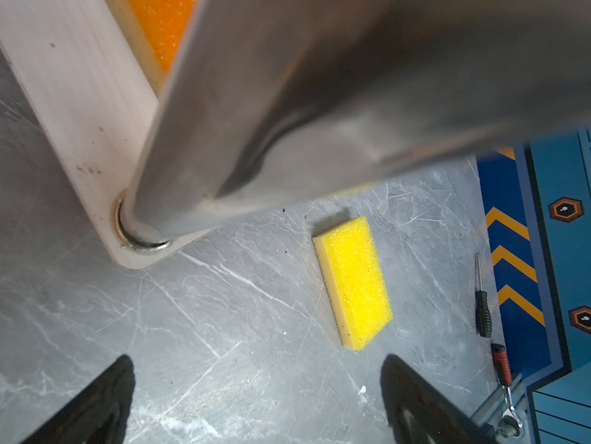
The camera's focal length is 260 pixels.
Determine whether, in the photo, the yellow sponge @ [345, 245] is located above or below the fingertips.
above
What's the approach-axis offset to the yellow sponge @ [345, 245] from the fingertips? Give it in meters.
0.175 meters
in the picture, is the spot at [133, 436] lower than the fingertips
yes
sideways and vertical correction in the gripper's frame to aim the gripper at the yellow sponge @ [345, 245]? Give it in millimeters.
92 millimeters to the right, 55 millimeters down
